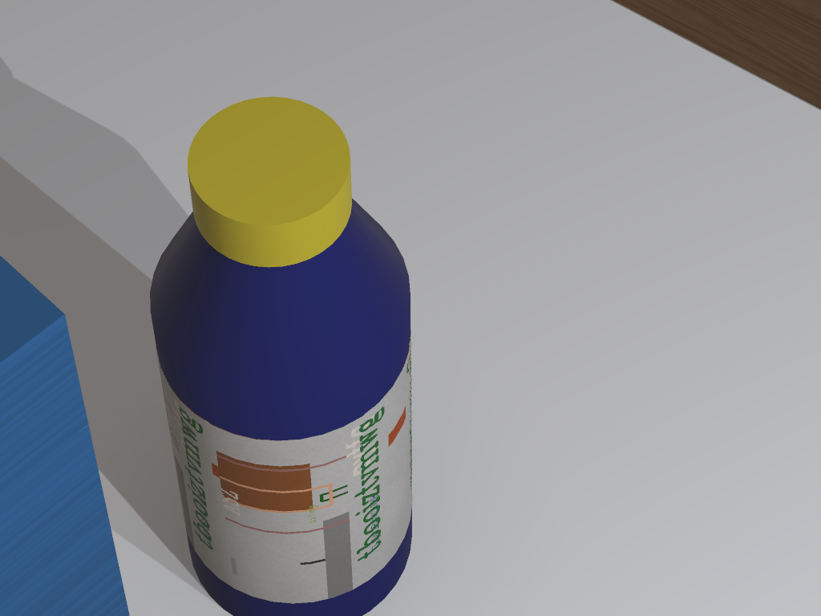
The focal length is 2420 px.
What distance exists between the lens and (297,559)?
0.516 meters

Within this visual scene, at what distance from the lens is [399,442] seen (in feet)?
1.657

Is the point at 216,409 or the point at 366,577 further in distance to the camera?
the point at 366,577

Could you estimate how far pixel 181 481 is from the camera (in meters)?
0.519

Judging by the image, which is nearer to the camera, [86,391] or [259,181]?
[259,181]

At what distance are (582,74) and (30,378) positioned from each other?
1.081 feet

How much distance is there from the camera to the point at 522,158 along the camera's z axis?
0.622 meters

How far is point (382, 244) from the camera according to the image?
473 mm

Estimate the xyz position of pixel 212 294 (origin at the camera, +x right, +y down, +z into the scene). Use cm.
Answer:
(-3.8, -0.2, 45.7)

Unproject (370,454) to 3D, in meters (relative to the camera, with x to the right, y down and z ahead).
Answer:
(-0.008, 0.030, 0.493)

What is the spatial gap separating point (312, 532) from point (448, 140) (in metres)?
0.152

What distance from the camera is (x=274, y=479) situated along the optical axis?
0.488 m

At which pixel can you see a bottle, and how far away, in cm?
[286,370], 46.1 cm

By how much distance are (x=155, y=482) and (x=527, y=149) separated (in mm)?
134

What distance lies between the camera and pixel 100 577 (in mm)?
384

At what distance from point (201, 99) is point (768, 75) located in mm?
1094

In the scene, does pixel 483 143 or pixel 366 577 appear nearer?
pixel 366 577

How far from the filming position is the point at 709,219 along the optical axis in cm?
61.0
